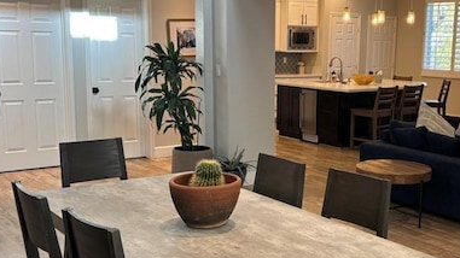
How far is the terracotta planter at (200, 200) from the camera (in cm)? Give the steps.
Edge pixels: (168, 190), (240, 190)
Real size ~ 28.4 cm
Size in pixels = 240 - 168 = 72 px
Focal length ~ 590 px
Distance from the camera = focal length * real size / size in pixels = 590 * 28.4 / 72 = 232.7 cm
